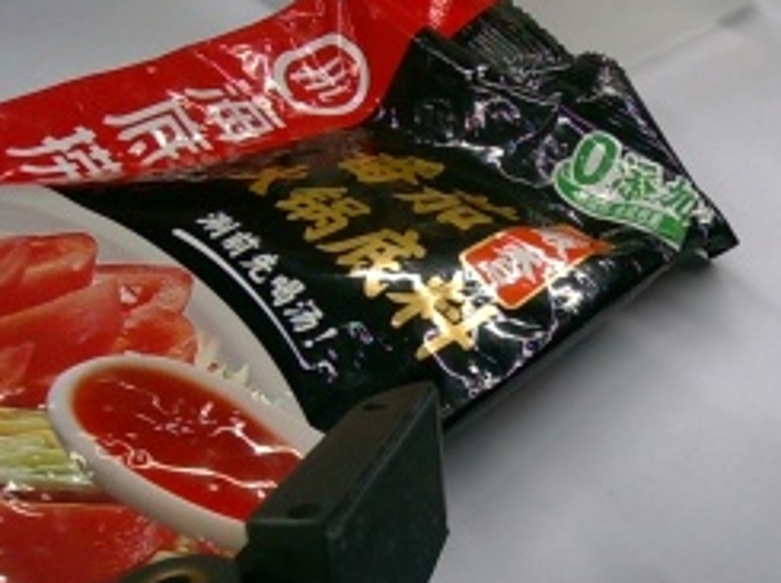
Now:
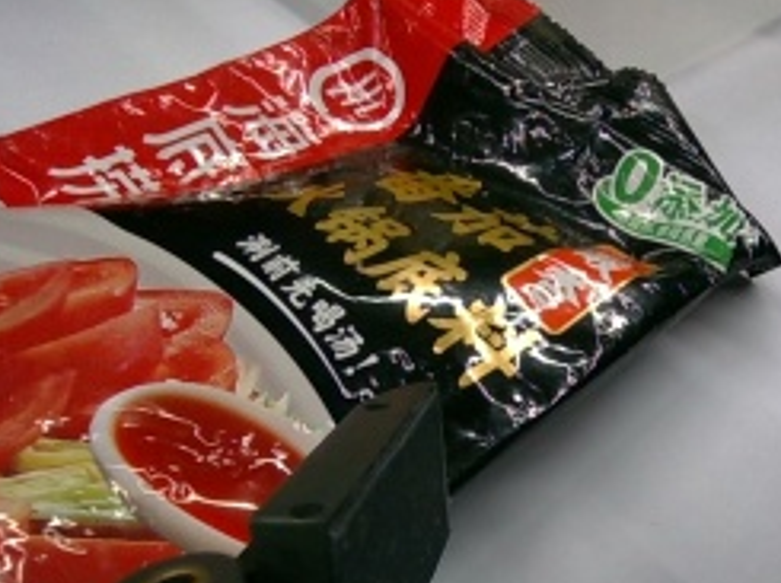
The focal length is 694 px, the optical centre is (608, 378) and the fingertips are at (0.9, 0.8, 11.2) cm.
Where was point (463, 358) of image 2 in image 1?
[421, 331]
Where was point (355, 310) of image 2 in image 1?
[314, 285]
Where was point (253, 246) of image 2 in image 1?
[213, 224]
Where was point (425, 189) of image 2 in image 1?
[387, 171]
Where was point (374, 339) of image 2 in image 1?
[333, 313]
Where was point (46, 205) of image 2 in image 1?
[3, 183]
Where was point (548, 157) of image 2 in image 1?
[510, 141]
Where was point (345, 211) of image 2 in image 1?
[306, 191]
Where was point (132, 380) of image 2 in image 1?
[90, 352]
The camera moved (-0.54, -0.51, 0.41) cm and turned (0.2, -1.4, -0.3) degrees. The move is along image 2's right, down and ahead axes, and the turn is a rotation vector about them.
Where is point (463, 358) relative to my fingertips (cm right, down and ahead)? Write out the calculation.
Match in image 1: (421, 331)
Lens distortion: small
Without the rotation = (421, 331) rotated by (-0.2, 1.4, 0.3) degrees = (439, 333)
Parallax in y = 333 - 358 = -25 px
Pixels from centre = 333 - 378 = -45 px
Depth = (focal length * move down - pixels from centre * move ahead) / parallax = (694 * (-0.51) - (-45) * 0.41) / (-25) = (-353.94 - (-18.45)) / (-25) = -335.49 / (-25) = 13.4 cm
Right of the camera = (x - centre x) * depth / focal length = (463 - 608) * 13.4 / 694 = -2.8 cm
Down from the camera = (y - centre y) * depth / focal length = (358 - 378) * 13.4 / 694 = -0.4 cm
Offset = (right, down, depth) - fingertips = (-2.8, -0.4, 13.4) - (0.9, 0.8, 11.2) = (-3.7, -1.2, 2.2) cm
Would the fingertips close on that exact spot? no
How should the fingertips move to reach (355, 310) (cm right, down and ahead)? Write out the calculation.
Match in image 1: (314, 285)
Lens distortion: small
Without the rotation = (314, 285) rotated by (-0.2, 1.4, 0.3) degrees = (334, 287)
Parallax in y = 287 - 310 = -23 px
Pixels from centre = 287 - 378 = -91 px
Depth = (focal length * move down - pixels from centre * move ahead) / parallax = (694 * (-0.51) - (-91) * 0.41) / (-23) = (-353.94 - (-37.31)) / (-23) = -316.63 / (-23) = 13.8 cm
Right of the camera = (x - centre x) * depth / focal length = (355 - 608) * 13.8 / 694 = -5.0 cm
Down from the camera = (y - centre y) * depth / focal length = (310 - 378) * 13.8 / 694 = -1.4 cm
Offset = (right, down, depth) - fingertips = (-5.0, -1.4, 13.8) - (0.9, 0.8, 11.2) = (-5.9, -2.2, 2.6) cm
Would the fingertips close on that exact spot? no
